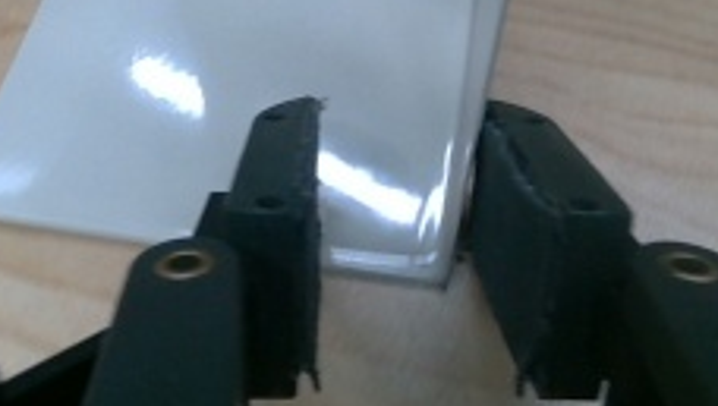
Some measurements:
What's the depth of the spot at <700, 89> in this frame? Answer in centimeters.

approx. 12.3cm

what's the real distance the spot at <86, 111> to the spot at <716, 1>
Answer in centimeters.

approx. 12.2cm

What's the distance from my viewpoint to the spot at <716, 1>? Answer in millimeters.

approx. 130mm

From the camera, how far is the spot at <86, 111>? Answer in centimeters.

approx. 12.4cm

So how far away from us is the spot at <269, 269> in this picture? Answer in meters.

approx. 0.073m

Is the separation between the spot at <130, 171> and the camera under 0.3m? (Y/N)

Y

